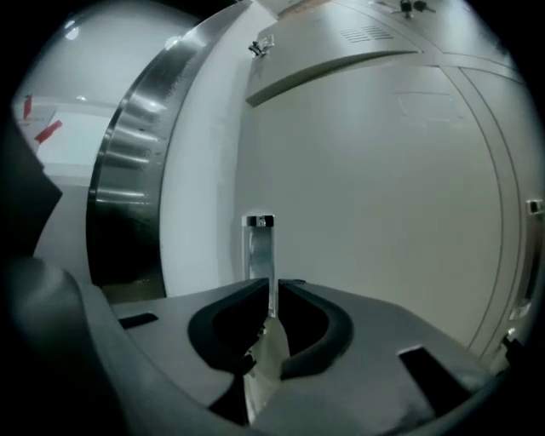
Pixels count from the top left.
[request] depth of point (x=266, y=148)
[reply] About 5.9 inches from the camera.
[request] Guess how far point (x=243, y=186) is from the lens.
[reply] I'd say 6.4 inches.
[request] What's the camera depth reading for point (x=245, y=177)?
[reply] The depth is 6.4 inches.
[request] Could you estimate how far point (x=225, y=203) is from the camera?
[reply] I'd say 7.2 inches.
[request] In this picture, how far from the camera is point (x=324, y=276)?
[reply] Depth: 4.1 inches.
